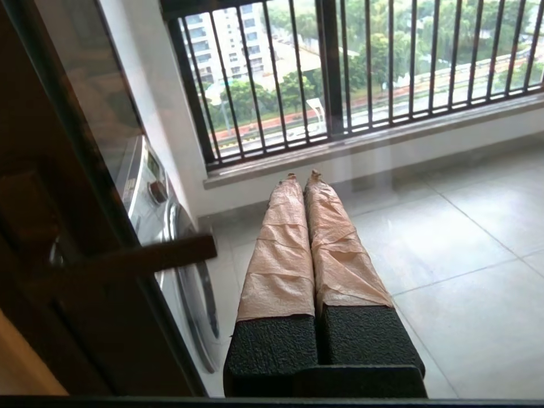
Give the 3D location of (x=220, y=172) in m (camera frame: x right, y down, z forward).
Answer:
(-0.277, -0.166, 1.971)

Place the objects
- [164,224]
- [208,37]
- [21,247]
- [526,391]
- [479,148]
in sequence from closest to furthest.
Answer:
1. [21,247]
2. [164,224]
3. [526,391]
4. [208,37]
5. [479,148]

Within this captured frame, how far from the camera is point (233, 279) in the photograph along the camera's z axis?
5.671 feet

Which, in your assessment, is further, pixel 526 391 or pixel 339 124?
pixel 339 124

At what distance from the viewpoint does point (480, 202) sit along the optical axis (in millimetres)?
1947

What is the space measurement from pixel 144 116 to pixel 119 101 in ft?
0.680

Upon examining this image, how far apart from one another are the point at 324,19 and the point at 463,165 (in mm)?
1197

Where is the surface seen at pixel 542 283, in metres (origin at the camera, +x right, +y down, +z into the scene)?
(1.115, 0.327, 1.524)

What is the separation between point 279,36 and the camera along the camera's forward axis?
1.700m

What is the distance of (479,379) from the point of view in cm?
124.0

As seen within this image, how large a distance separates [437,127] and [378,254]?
0.864m

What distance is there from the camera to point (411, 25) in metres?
1.805

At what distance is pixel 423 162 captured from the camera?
7.197ft

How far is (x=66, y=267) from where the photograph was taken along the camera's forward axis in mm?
219

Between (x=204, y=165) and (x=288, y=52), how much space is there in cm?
67.6

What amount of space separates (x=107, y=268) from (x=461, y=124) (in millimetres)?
2274

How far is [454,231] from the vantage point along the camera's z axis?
5.935 feet

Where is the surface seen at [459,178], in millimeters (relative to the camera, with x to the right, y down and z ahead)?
(1066, -147, 2118)

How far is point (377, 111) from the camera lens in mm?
2055

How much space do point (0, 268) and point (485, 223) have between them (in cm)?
200.9

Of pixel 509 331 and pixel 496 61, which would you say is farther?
pixel 496 61

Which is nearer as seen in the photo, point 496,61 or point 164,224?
point 164,224

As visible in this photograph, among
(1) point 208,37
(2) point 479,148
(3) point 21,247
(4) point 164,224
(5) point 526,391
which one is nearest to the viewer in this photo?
(3) point 21,247
